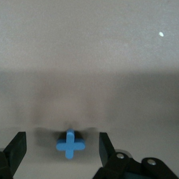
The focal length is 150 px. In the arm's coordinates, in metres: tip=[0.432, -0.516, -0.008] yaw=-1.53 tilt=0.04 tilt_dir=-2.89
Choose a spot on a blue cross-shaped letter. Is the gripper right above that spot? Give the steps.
Blue cross-shaped letter: at (70, 144)
Spot straight below the gripper: (62, 143)
Error right in the picture ≈ 0.009 m
Error up in the picture ≈ 0.001 m
Picture right, in the arm's axes = (cos(yaw), sin(yaw)) = (cos(-1.53), sin(-1.53)) = (0.041, -0.999)
Picture up, in the arm's axes = (-sin(yaw), cos(yaw)) = (0.999, 0.041)
Move = error right × picture right + error up × picture up = 0.009 × (0.041, -0.999) + 0.001 × (0.999, 0.041) = (0.001, -0.009) m
New position = tip + move = (0.432, -0.516) + (0.001, -0.009) = (0.433, -0.525) m
Distance to move = √(0.001² + (-0.009)²) = 0.009 m
Lined up (within 0.02 m)? 0.009 < 0.02, so yes
